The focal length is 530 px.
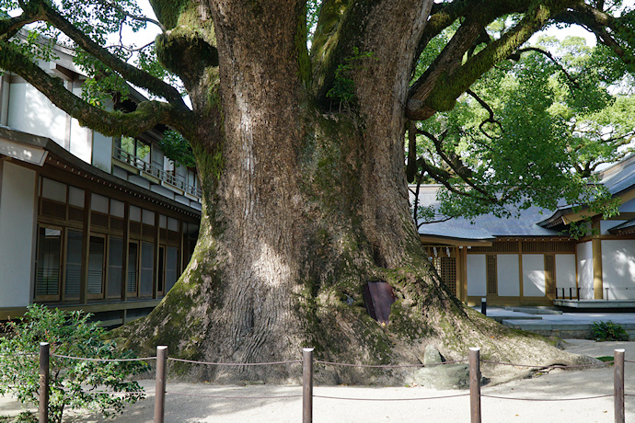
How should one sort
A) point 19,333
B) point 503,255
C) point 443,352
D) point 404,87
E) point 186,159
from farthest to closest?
point 503,255
point 186,159
point 404,87
point 443,352
point 19,333

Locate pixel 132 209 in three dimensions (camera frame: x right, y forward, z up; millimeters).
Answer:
(-5045, 14508, 63)

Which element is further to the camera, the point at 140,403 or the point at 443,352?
the point at 443,352

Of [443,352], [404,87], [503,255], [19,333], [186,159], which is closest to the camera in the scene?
[19,333]

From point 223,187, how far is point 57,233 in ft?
16.3

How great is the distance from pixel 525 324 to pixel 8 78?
1402 centimetres

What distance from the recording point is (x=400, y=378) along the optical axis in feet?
23.2

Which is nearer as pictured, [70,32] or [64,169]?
[70,32]

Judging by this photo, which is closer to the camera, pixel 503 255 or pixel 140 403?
pixel 140 403

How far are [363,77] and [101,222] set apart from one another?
7.76 m

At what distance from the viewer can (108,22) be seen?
11141 millimetres

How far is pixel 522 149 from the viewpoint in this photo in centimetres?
1296

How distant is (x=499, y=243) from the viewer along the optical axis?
22.8 m

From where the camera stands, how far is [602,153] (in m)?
25.2

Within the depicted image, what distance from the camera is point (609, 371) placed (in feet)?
24.8

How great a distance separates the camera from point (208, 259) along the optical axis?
7879 millimetres

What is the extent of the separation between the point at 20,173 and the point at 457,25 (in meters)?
16.7

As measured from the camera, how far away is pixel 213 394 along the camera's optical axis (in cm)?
626

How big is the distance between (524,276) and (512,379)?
16.5 metres

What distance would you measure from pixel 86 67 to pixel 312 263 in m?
6.05

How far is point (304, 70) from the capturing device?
7824 mm

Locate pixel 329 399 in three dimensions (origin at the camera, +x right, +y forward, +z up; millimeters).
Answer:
(141, 6043, -2143)

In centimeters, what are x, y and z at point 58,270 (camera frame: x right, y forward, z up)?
(-537, 1100, -123)
